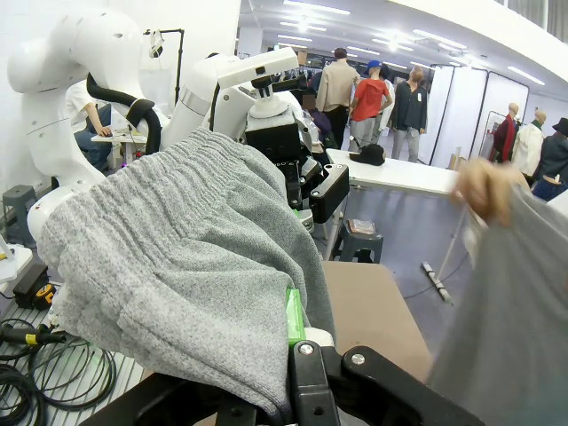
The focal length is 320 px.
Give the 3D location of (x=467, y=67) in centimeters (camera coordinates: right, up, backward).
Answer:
(319.2, 269.8, -453.4)

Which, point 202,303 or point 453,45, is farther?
point 453,45

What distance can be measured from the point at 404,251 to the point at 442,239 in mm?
644

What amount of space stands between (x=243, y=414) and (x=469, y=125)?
5.647 m

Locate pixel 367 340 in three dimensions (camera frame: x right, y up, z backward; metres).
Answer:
(0.183, -0.258, -0.659)

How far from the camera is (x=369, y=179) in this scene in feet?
5.734

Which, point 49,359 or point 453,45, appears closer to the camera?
point 49,359

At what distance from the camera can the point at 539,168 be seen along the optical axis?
2.426 meters

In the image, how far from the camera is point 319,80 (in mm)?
3847

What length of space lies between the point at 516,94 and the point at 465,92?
0.942m

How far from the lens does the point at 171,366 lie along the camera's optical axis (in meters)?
0.077

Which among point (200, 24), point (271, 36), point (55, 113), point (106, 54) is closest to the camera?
point (106, 54)

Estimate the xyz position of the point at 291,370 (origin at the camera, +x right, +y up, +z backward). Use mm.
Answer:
(2, -44, -90)

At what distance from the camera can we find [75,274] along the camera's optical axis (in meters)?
0.076

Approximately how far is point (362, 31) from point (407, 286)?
16.171 ft

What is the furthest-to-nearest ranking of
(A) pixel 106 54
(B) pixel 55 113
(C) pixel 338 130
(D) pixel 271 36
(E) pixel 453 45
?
(D) pixel 271 36 → (E) pixel 453 45 → (C) pixel 338 130 → (B) pixel 55 113 → (A) pixel 106 54

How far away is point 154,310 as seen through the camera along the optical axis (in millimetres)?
79

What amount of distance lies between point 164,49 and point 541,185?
3.485 metres

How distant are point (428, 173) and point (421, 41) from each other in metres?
4.559

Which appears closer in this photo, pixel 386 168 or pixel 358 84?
pixel 386 168

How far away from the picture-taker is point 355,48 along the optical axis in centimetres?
532.4

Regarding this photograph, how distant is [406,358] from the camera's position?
0.615 m

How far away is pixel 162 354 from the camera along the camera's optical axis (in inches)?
2.99
